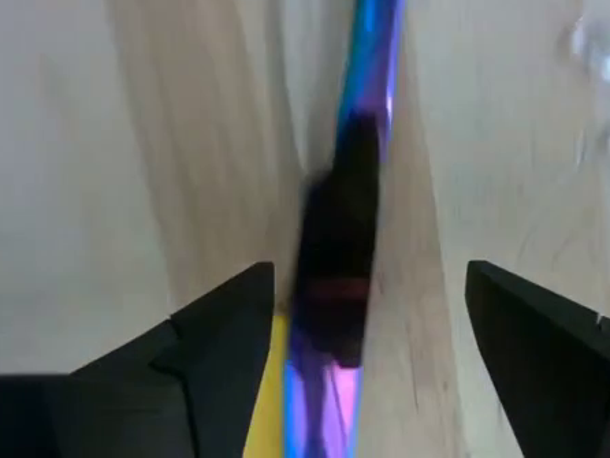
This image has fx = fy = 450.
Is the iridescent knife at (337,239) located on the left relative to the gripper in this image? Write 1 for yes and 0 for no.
1

